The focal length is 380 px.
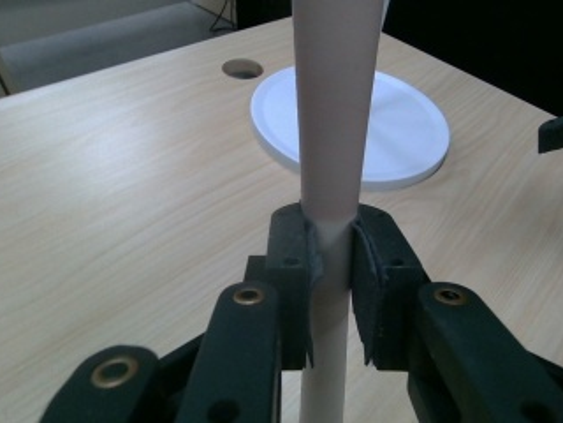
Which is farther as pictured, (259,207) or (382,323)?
(259,207)

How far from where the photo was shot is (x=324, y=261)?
0.308ft

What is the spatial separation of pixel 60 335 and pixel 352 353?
179 millimetres

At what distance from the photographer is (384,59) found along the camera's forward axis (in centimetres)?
51.1

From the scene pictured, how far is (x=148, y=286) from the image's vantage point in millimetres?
259

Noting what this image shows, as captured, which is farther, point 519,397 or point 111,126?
point 111,126

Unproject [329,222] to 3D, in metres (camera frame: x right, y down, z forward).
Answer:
(0.012, 0.003, 0.091)

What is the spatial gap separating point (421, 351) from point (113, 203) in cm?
28.4

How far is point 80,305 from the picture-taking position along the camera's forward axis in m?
0.246

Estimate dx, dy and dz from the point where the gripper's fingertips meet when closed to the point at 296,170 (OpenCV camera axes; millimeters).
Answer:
(1, -45, 230)

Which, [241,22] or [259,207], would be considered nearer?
[259,207]

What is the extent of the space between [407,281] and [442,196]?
294mm

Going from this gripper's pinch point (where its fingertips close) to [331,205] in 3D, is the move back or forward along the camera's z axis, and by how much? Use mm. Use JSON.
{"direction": "back", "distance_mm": 24}

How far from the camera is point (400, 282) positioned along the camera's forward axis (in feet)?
0.247

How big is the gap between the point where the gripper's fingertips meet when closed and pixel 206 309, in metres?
0.162

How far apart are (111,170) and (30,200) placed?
64mm

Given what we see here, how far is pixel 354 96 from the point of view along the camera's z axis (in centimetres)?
7.6

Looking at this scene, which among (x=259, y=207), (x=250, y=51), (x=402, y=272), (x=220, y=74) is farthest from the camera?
(x=250, y=51)

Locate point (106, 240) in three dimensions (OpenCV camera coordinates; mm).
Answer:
(-127, 21, 281)

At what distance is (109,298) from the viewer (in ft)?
0.823

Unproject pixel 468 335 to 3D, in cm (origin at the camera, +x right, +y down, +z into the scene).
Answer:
(3.0, 2.0, 5.9)

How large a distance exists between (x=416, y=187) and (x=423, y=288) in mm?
292

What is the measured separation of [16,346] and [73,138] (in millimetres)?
196

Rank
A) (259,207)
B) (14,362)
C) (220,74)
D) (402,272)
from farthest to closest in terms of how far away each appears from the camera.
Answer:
(220,74), (259,207), (14,362), (402,272)

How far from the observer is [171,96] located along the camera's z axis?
410 millimetres

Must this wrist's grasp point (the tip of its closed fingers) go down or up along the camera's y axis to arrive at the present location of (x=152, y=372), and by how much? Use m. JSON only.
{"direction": "down", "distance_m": 0.016}

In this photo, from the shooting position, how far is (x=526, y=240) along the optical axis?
12.39 inches
